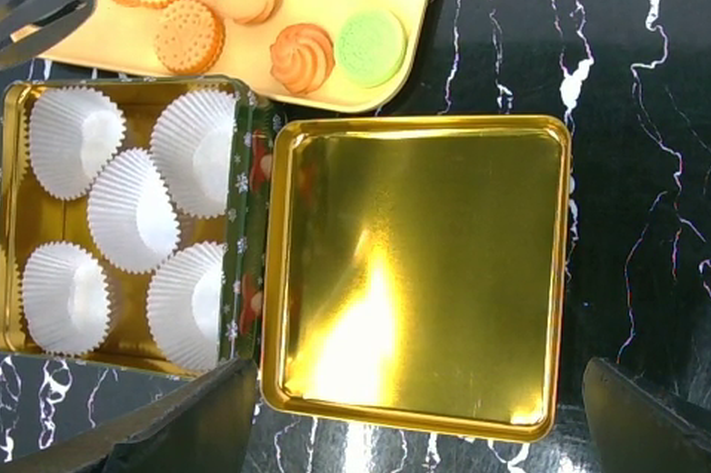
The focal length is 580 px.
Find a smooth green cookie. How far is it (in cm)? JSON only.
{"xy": [373, 48], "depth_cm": 33.3}
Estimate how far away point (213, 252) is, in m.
0.34
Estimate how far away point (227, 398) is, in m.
0.13
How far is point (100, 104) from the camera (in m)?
0.35
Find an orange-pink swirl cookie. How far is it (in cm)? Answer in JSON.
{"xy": [305, 58], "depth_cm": 34.0}
